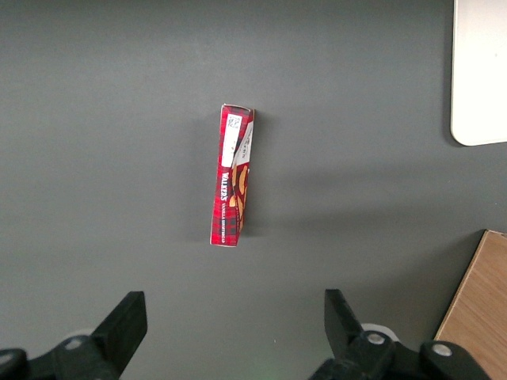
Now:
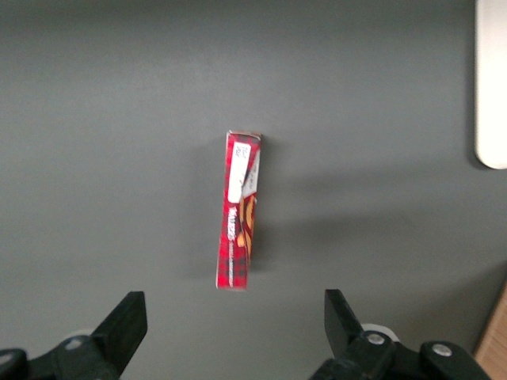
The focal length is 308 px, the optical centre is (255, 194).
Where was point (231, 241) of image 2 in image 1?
[224, 202]
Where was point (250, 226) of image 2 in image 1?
[243, 193]
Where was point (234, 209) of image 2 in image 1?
[226, 173]
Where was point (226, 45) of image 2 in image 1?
[224, 26]
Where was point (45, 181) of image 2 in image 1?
[59, 149]
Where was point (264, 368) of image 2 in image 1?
[253, 324]
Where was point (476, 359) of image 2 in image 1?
[444, 320]
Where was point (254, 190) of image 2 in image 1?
[247, 160]
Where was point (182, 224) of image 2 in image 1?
[182, 191]
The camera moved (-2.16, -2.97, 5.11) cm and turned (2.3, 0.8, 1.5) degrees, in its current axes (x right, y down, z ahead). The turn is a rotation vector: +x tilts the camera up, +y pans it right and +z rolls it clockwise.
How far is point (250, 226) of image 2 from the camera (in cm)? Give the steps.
Same point in image 1: (243, 193)
Lens distortion: small
Without the rotation = (243, 193) rotated by (-2.3, -0.8, -1.5) degrees = (239, 206)
Parallax in y = 206 - 226 = -20 px
Pixels from centre = 206 - 194 = 12 px
Depth = (focal length · move down - pixels from centre · move ahead) / parallax = (308 · (-2.97) - 12 · 5.11) / (-20) = (-914.76 - 61.32) / (-20) = -976.08 / (-20) = 48.8 cm
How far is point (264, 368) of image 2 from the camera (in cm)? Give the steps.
Same point in image 1: (253, 324)
Lens distortion: small
Without the rotation = (253, 324) rotated by (-2.3, -0.8, -1.5) degrees = (252, 339)
Parallax in y = 339 - 368 = -29 px
Pixels from centre = 339 - 194 = 145 px
Depth = (focal length · move down - pixels from centre · move ahead) / parallax = (308 · (-2.97) - 145 · 5.11) / (-29) = (-914.76 - 740.95) / (-29) = -1655.71 / (-29) = 57.1 cm
